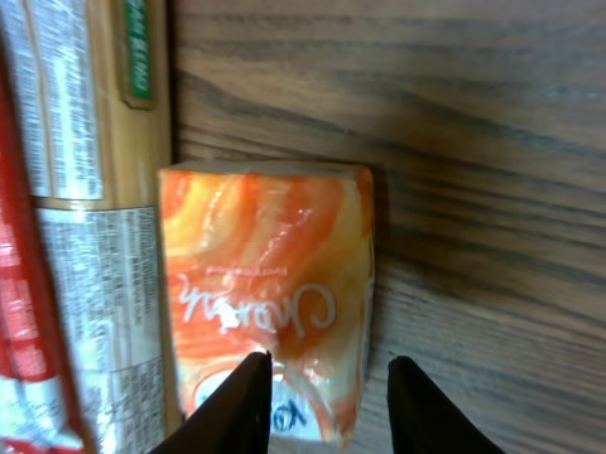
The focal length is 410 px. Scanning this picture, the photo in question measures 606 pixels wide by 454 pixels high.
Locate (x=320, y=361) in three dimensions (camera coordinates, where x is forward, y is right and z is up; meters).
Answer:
(0.103, 0.004, -0.034)

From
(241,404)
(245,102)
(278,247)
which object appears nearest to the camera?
(241,404)

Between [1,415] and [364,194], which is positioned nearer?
[364,194]

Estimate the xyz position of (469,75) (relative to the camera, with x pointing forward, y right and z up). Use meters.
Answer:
(0.100, 0.042, 0.039)

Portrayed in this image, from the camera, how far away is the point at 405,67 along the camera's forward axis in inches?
4.14

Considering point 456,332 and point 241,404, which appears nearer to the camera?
point 241,404

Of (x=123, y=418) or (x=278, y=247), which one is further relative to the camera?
(x=123, y=418)

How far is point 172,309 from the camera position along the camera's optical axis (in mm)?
111

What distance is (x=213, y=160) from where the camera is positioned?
127mm

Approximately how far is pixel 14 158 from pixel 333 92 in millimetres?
84

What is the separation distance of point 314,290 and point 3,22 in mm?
97

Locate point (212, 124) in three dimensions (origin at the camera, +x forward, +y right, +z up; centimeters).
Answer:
(12.7, -2.7, 3.2)

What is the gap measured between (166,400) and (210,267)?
0.060 m

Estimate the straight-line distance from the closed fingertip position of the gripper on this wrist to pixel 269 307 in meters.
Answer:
0.022

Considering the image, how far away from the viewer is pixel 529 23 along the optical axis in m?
0.093

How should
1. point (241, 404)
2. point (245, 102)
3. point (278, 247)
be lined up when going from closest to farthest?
point (241, 404), point (278, 247), point (245, 102)

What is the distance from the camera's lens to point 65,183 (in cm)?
11.1

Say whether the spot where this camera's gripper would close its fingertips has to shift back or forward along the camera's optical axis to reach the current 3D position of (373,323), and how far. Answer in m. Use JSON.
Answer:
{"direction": "forward", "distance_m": 0.028}

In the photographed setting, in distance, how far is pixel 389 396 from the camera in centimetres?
9.7

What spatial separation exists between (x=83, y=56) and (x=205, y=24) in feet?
0.117

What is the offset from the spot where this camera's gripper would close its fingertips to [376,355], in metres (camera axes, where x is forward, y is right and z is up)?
(0.030, 0.016, -0.005)

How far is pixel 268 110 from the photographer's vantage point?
0.395 ft

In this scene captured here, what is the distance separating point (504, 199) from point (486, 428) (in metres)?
0.068

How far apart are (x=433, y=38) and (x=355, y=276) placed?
0.209ft

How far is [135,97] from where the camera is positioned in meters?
0.112

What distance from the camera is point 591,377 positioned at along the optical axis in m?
0.104

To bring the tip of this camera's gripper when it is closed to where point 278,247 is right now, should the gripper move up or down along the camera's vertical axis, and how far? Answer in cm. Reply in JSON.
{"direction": "up", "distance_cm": 3.0}
